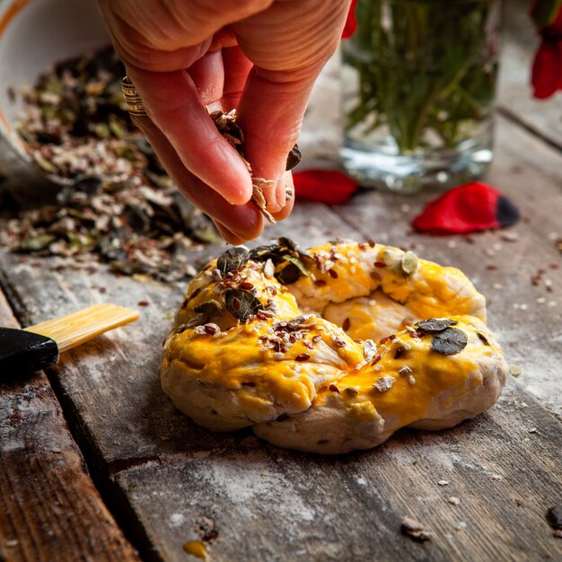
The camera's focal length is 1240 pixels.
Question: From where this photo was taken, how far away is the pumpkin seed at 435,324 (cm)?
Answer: 37.7

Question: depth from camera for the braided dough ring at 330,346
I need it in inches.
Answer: 14.6

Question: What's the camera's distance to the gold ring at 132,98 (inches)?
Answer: 14.6

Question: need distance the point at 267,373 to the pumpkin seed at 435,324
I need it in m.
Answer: 0.056

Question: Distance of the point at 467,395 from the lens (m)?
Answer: 0.367

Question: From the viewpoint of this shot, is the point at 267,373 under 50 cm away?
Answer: Yes

